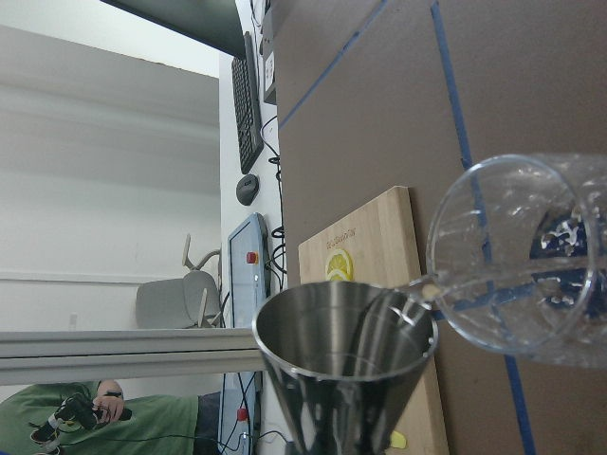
> Please compare the spot at pixel <252, 274> and the spot at pixel <549, 415> and say which is nearer to the camera.
[a] the spot at pixel <252, 274>
[b] the spot at pixel <549, 415>
[b]
> Tell me the distance between the camera and the spot at pixel <244, 260>.
[a] 61.0 cm
[b] 32.4 cm
[c] 216.1 cm
[d] 114.8 cm
[d]
> I want to know how far the spot at pixel <63, 241> is from the spot at pixel <168, 305>.
[a] 46.1 cm
[b] 68.8 cm
[b]
> What distance separates the spot at pixel <595, 21> from the camera?
[a] 61.4 cm
[b] 31.4 cm
[b]
> I'd like to know which is nearer the camera: the spot at pixel <63, 241> or the spot at pixel <174, 333>.
[a] the spot at pixel <174, 333>
[b] the spot at pixel <63, 241>
[a]
> Give me the range from the camera to the spot at pixel <168, 305>.
[a] 142.3 cm
[b] 233.7 cm
[b]
> dist the spot at pixel <252, 274> to the spot at pixel <549, 415>?
[a] 117.3 cm
[b] 83.0 cm
[b]
